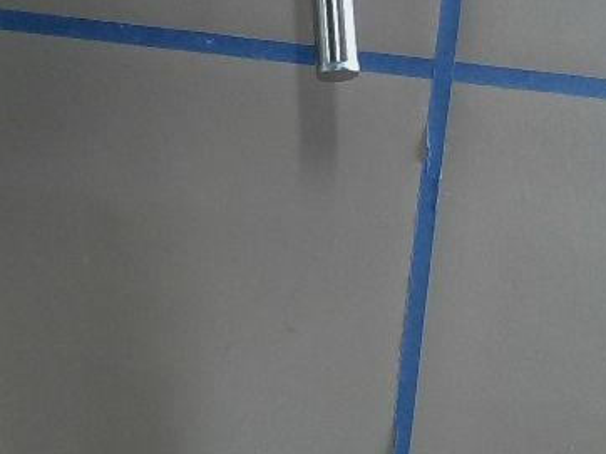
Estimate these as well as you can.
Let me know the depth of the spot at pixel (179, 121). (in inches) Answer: Close to 15.1 inches.
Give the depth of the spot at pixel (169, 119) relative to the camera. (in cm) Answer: Depth: 38.3 centimeters.
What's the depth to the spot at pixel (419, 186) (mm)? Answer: Roughly 391 millimeters from the viewpoint.
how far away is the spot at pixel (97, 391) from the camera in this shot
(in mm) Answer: The spot at pixel (97, 391) sits about 384 millimeters away.
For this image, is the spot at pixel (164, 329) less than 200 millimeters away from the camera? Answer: no
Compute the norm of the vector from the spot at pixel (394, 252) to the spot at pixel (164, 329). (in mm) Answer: About 121 millimeters.
